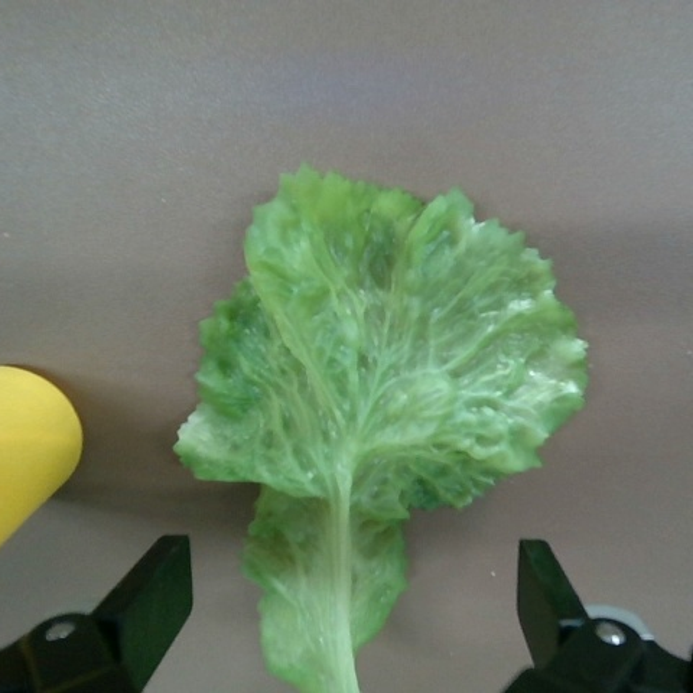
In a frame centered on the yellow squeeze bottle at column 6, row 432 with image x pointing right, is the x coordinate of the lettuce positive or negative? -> positive
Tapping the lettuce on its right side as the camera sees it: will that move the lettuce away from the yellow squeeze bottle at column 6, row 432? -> no
